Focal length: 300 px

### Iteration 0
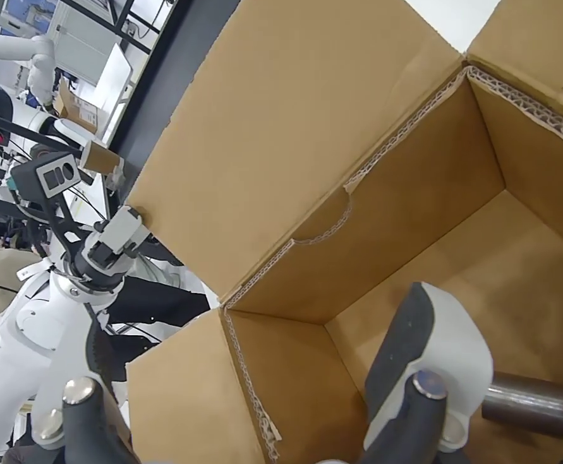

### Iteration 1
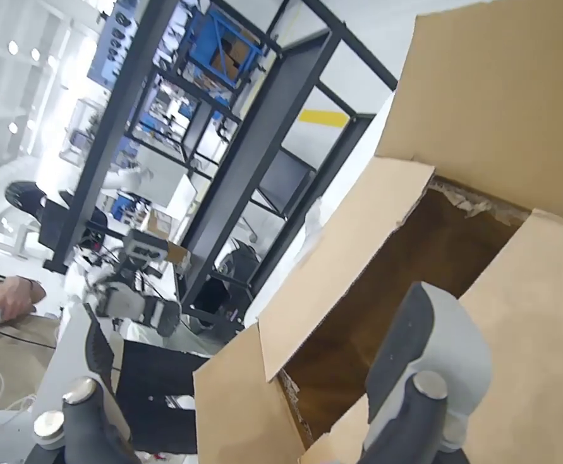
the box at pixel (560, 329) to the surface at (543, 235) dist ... 2.1 inches
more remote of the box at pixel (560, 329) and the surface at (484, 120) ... the surface at (484, 120)
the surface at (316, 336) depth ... 16.2 inches
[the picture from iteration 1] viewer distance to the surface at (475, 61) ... 8.8 inches
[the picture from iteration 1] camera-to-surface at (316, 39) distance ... 30.2 inches
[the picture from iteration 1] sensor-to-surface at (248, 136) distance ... 37.0 inches
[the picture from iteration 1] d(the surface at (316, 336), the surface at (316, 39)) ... 27.5 inches
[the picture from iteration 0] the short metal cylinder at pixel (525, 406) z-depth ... 7.9 inches
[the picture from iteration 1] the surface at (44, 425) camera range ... 2.5 inches
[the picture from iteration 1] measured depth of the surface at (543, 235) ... 6.8 inches
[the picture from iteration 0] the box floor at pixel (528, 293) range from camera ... 9.6 inches
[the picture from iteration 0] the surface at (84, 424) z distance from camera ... 2.3 inches
